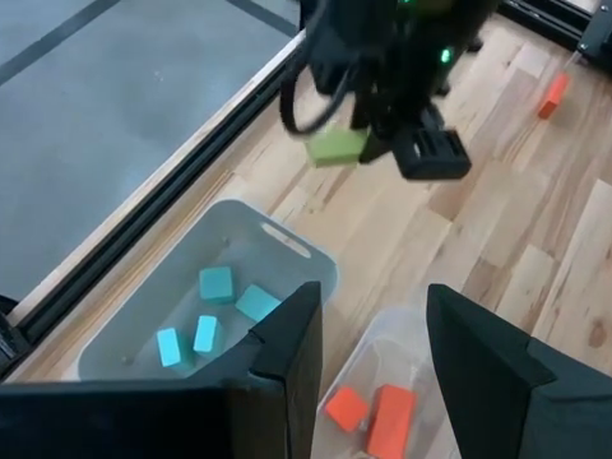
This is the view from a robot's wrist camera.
(1) Find the distance between point (193,333) and point (344,66). (Unit: m)
Solution: 0.291
(2) So how far away from us is point (431,185) in this picture? (Unit: m)
Solution: 0.498
(3) I want to know how far point (203,142) is from the camera. (Unit: m)
Solution: 0.499
(4) Given 0.6 meters, is point (430,42) nearer the camera than that?
Solution: Yes
(5) Next: depth of point (395,333) minus depth of point (344,66). (Unit: m)
Solution: 0.159
(6) Give me the depth of point (333,276). (Unit: m)
Solution: 0.374
